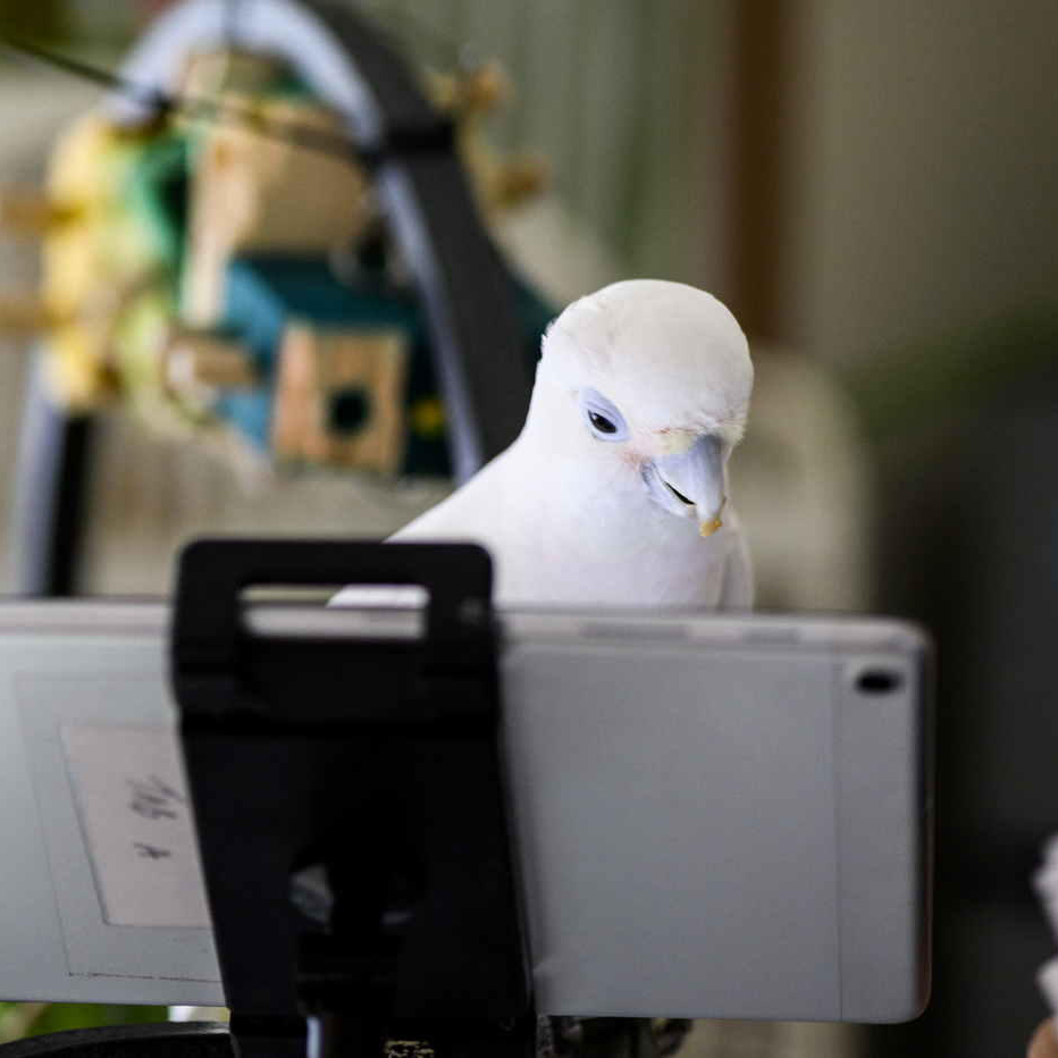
Who's farther from the camera here, the yellow toy piece at (93, 261) or the point at (638, 477)? Answer: the yellow toy piece at (93, 261)
Tell me how far into the scene the tablet sits, measured from the camera. Answer: 431 millimetres
From this vantage point, how far off is the point at (77, 825)? Answer: 428 millimetres
From where this photo was taken, how far away is the point at (654, 834)? Answer: 411 millimetres
dist the point at (469, 727) to the tablet at (99, 866)? Answer: 87 millimetres
Find out if the point at (469, 727) is farther than 230 millimetres from the camera
Answer yes or no. Answer: yes
